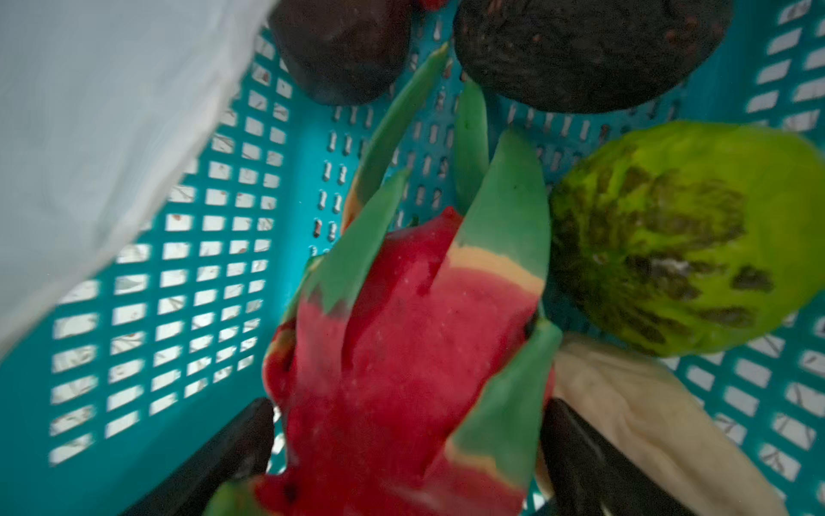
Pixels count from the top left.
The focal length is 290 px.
Input: For the mottled green fruit near [682, 241] to end up at the teal basket near [157, 313], does it shift right or left?
Output: left
Input: Toward which side of the frame must the cream fruit near [646, 410] be moved to get to the teal basket near [157, 313]? Say left or right.
Output: left
Input: Will moving the gripper forward by 3 inches undershoot the teal basket near [157, 313] at the fingertips?
Output: No.
Input: Based on this camera view, which vertical direction (down or up) increases the gripper's clearance from the mottled green fruit near [682, 241]?
Output: down
Input: Quick one: is the mottled green fruit near [682, 241] farther from the lens than the teal basket near [157, 313], or closer?
Output: closer
Input: in the photo, does the mottled green fruit near [682, 241] have to go down or up to get to the cream fruit near [646, 410]?
Output: down
